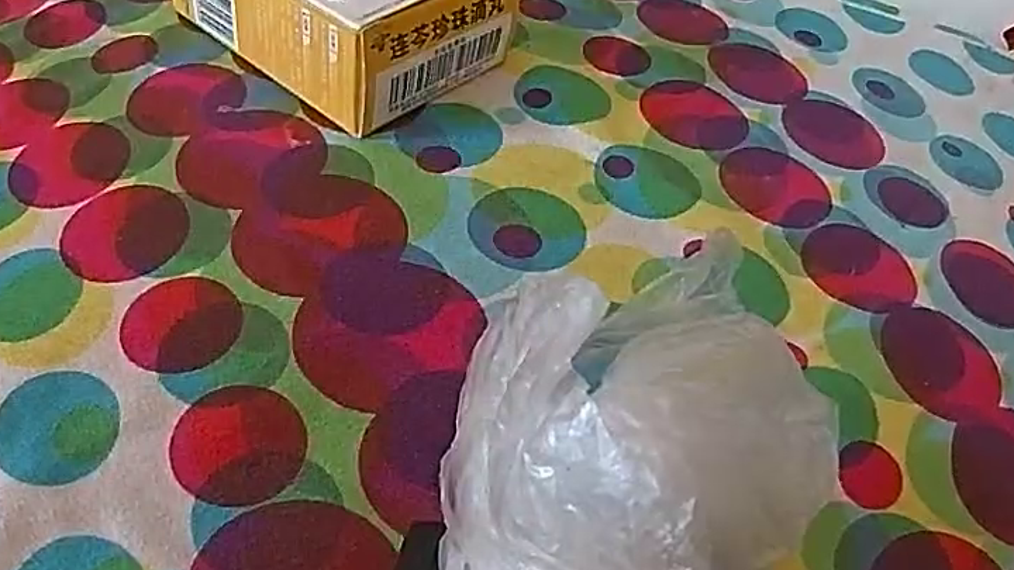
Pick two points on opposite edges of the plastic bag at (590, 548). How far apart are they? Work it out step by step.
Real span ≈ 4.2 cm
Edges: (442, 541), (784, 558)
Span in pixels = √((784 - 442)² + (558 - 541)²) = 342 px
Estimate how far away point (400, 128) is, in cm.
19.4
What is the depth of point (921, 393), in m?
0.168
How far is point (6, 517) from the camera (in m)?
0.119
